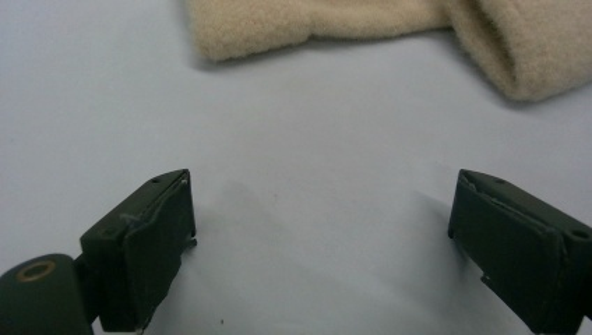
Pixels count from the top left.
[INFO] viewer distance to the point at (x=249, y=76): 13.3 cm.
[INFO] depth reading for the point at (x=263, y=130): 11.9 cm.
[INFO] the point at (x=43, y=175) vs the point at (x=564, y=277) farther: The point at (x=43, y=175).
